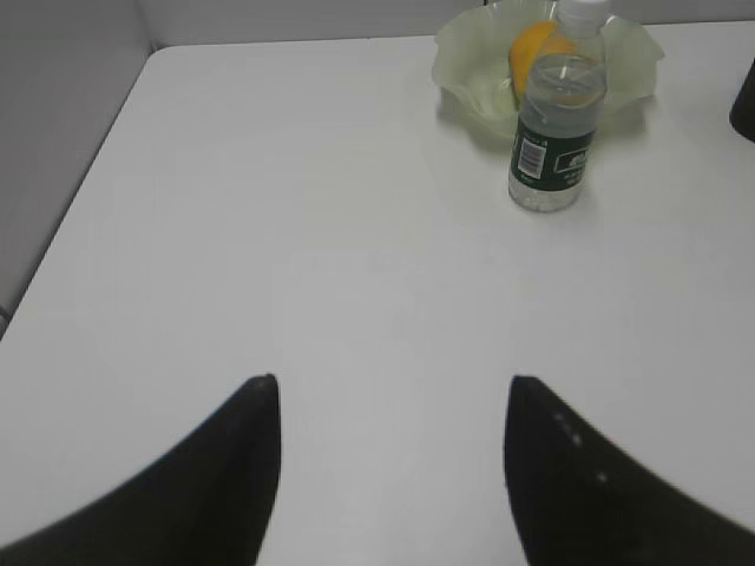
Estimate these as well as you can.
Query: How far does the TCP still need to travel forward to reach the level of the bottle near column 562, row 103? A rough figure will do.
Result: ~32 cm
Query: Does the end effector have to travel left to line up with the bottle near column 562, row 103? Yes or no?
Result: no
